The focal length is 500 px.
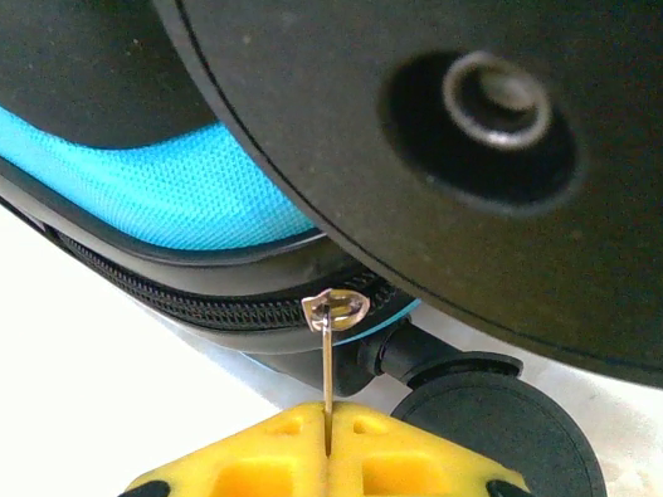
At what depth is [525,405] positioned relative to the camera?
0.13 m

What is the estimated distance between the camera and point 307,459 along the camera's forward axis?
0.07 metres

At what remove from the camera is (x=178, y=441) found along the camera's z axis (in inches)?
7.88

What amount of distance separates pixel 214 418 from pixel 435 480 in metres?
0.15

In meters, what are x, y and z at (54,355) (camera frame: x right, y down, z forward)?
(-0.136, 0.053, 0.239)

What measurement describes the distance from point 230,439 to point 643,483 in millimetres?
145

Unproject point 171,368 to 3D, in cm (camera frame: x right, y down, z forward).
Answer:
(-7.1, 5.3, 22.0)

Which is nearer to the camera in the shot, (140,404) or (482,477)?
(482,477)

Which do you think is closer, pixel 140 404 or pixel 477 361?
pixel 477 361

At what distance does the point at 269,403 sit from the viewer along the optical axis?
19.9 centimetres

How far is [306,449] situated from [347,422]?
0.037ft

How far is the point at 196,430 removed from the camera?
0.657 ft

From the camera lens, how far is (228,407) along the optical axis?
0.20 metres

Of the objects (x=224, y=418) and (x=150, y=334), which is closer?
(x=224, y=418)

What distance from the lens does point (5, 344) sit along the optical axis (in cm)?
25.1

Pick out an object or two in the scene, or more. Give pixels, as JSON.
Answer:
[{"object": "black zipper track", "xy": [186, 306]}]

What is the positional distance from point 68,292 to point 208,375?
104 mm

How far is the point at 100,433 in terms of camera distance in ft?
0.69
